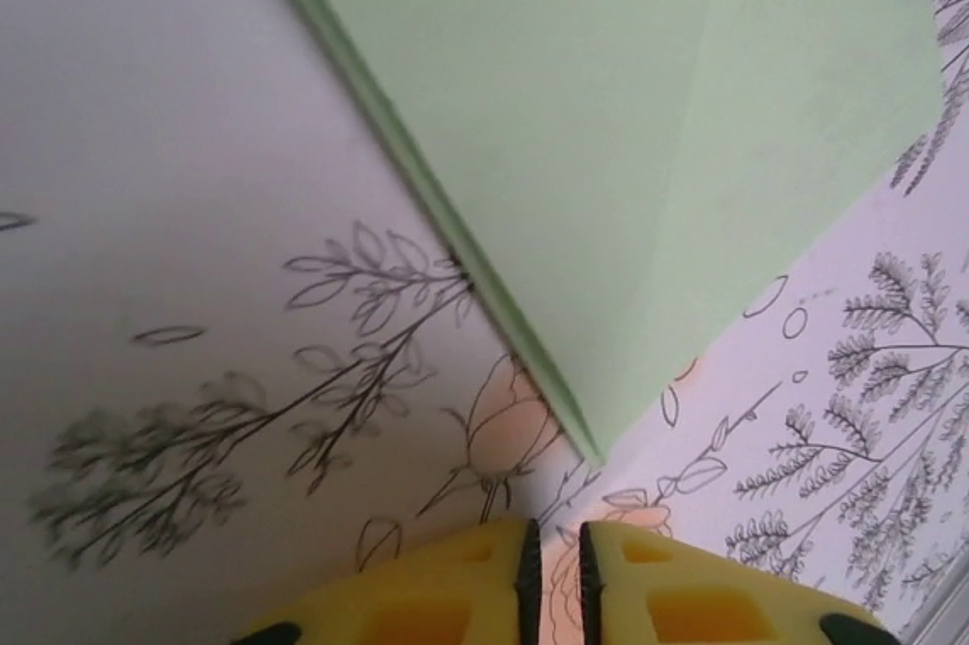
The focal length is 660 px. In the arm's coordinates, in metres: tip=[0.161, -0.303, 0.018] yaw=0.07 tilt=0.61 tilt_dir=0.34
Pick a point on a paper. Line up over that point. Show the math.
Paper: at (627, 95)
Where the gripper would land: (539, 529)
Offset right in the picture ≈ 0.013 m
Offset up in the picture ≈ 0.061 m
Picture right, in the arm's axes = (cos(yaw), sin(yaw)) = (cos(0.07), sin(0.07)) = (0.998, 0.070)
Picture up, in the arm's axes = (-sin(yaw), cos(yaw)) = (-0.070, 0.998)
Move = offset right × picture right + offset up × picture up = 0.013 × (0.998, 0.070) + 0.061 × (-0.070, 0.998) = (0.009, 0.062) m
Goal = tip + move = (0.161, -0.303) + (0.009, 0.062) = (0.170, -0.241) m
Distance to move = √(0.009² + 0.062²) = 0.063 m
Lined up already (within 0.02 m)? 0.063 ≥ 0.02, so no
